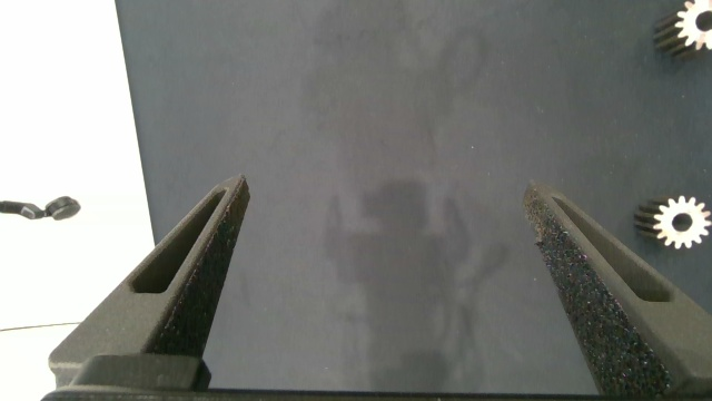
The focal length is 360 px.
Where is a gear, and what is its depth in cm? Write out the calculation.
Pixel: (663, 215)
Edge pixels: (671, 198), (675, 247)
Span in the image = √((675 − 671)² + (247 − 198)²) = 49 px
Real span ≈ 4.0 cm
Distance = focal length × real span / span in the image = 360 × 4.0 / 49 = 29.4 cm
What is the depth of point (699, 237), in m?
0.289
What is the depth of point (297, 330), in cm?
35.9
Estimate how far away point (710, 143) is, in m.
0.303
